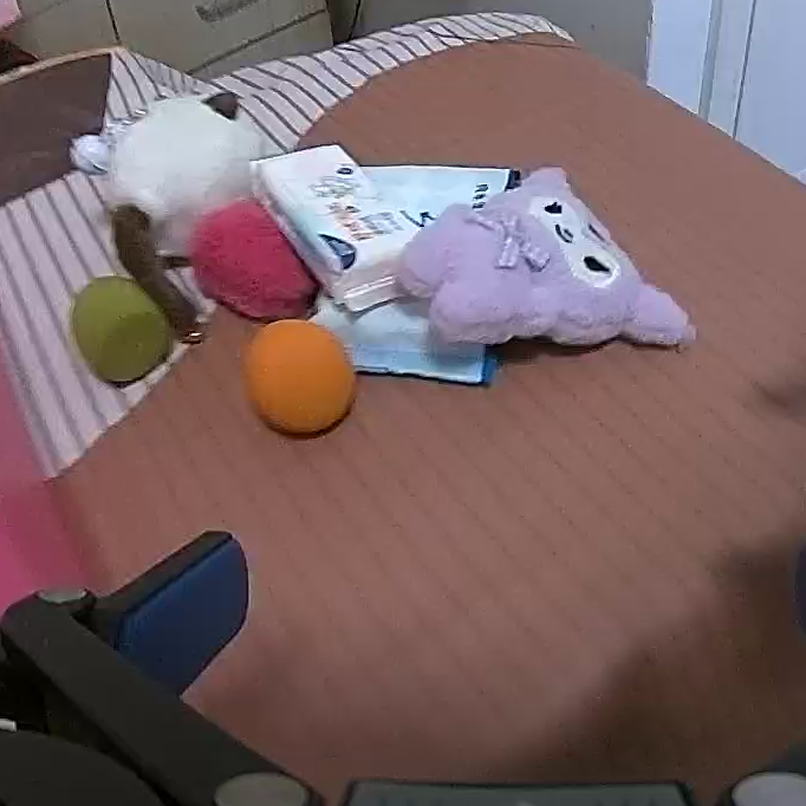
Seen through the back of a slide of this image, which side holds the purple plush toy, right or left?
left
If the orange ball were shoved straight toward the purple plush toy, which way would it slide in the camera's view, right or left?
right
